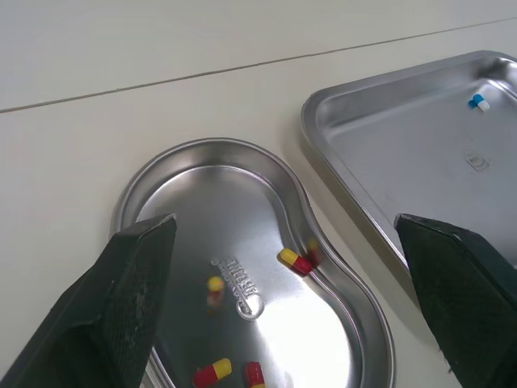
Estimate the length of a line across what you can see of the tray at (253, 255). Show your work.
Physical size ≈ 12.1 cm
Opposite edges: (253, 145), (253, 360)
Apparent size = 360 − 145 = 215 px
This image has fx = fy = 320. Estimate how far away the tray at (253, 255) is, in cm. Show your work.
Depth = focal length × physical size / apparent size = 320 × 12.1 / 215 = 18.0 cm
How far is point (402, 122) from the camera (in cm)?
28.5
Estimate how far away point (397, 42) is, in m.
0.363
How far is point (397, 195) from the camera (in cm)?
23.4
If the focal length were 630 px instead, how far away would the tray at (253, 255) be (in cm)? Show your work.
Depth = focal length × physical size / apparent size = 630 × 12.1 / 215 = 35.5 cm
